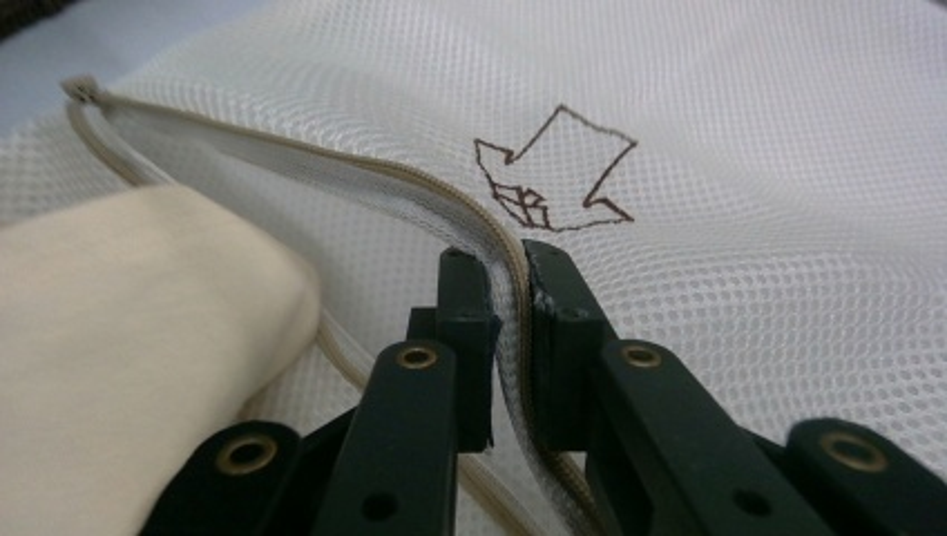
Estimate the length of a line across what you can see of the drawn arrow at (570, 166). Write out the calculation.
Real span ≈ 5.8 cm
Opposite edges: (489, 180), (623, 158)
Span in the image = √((623 - 489)² + (180 - 158)²) = 136 px
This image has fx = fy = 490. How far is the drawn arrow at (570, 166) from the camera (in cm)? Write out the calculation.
Distance from the camera = focal length · real span / span in the image = 490 · 5.8 / 136 = 20.9 cm
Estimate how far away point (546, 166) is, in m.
0.20
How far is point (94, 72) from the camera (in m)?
0.22
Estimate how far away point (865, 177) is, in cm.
20.5
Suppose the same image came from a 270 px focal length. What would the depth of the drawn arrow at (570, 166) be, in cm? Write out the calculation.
Distance from the camera = focal length · real span / span in the image = 270 · 5.8 / 136 = 11.5 cm
